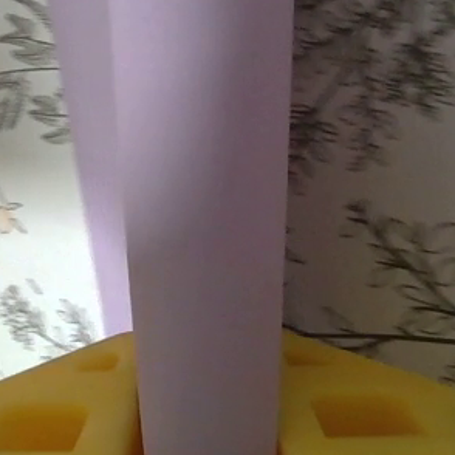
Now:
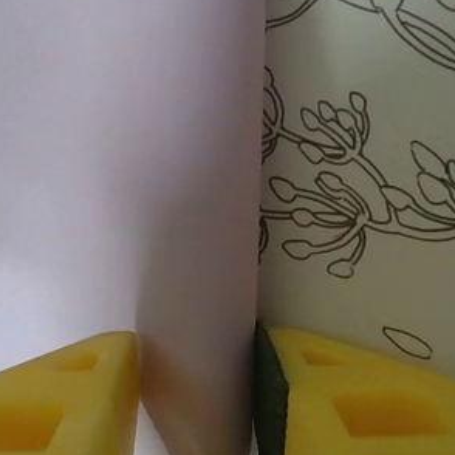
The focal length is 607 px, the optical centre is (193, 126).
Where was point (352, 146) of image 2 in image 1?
moved
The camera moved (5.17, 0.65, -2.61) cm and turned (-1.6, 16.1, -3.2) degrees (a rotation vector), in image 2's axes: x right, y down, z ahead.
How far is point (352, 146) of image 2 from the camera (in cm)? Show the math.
Same point in image 1: it moved, so can't triangulate
Depth by eye ≈ 8.4 cm
